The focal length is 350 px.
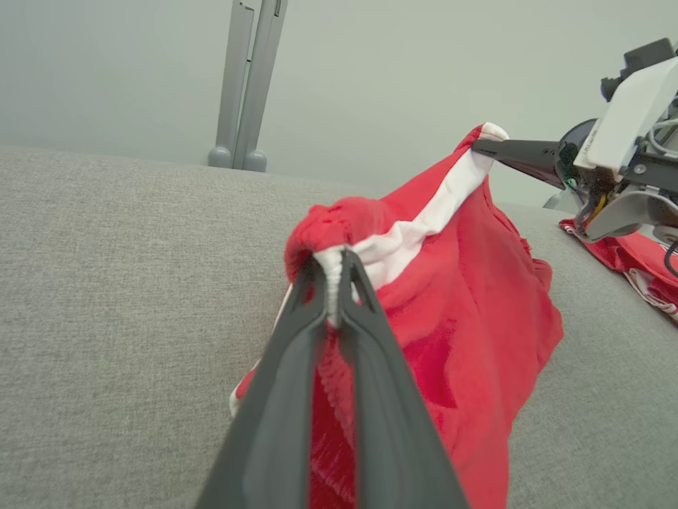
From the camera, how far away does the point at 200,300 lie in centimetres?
19.0

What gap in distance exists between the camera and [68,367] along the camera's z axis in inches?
5.60

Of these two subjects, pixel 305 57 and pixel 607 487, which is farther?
pixel 305 57

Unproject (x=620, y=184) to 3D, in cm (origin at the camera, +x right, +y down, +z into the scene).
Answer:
(17.2, -4.3, 21.4)

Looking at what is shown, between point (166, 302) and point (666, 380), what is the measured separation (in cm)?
38.6

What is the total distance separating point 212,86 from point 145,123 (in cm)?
12.5

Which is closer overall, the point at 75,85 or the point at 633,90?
the point at 633,90

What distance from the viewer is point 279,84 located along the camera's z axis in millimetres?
571

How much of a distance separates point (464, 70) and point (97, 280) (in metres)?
0.723

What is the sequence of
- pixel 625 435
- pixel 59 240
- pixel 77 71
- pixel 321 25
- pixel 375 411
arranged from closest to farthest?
1. pixel 375 411
2. pixel 59 240
3. pixel 625 435
4. pixel 77 71
5. pixel 321 25

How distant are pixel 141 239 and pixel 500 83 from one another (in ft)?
2.523

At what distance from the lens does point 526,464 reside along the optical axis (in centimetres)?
18.7

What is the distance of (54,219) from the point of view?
199mm

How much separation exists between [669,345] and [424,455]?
1.366 ft

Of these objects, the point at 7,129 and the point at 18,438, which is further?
the point at 7,129

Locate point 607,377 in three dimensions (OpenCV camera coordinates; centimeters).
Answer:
(20.0, 9.1, 26.3)

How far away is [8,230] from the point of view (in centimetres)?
18.2

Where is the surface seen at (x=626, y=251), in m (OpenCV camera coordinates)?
(0.338, -0.004, 0.415)

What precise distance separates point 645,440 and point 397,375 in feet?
0.884

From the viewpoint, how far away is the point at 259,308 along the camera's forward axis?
0.657 feet

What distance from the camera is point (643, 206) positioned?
0.205 m

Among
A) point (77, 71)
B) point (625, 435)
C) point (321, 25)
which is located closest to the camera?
point (625, 435)

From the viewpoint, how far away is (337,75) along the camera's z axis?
0.593 m
